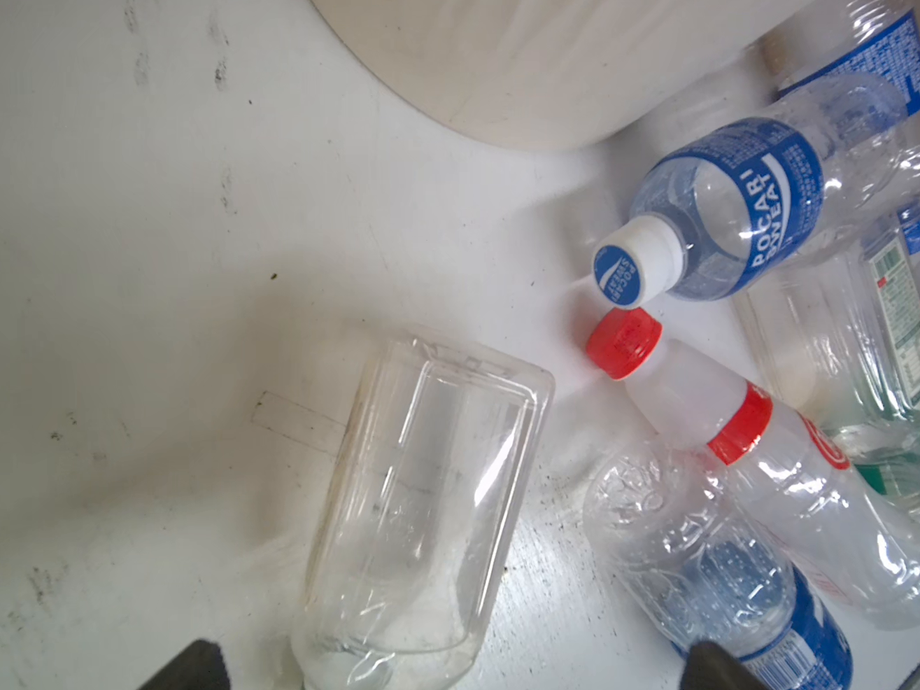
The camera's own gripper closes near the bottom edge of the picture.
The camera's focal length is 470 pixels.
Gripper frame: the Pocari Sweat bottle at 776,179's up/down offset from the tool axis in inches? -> up: 3.1
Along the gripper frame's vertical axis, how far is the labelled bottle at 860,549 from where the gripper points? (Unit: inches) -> down: 2.4
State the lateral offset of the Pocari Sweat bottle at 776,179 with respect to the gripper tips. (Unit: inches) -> right: 4.8
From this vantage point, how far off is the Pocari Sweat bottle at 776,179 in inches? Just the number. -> 7.1
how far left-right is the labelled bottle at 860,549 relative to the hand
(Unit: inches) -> right: 7.1
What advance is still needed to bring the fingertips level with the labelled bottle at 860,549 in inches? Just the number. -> 3.8
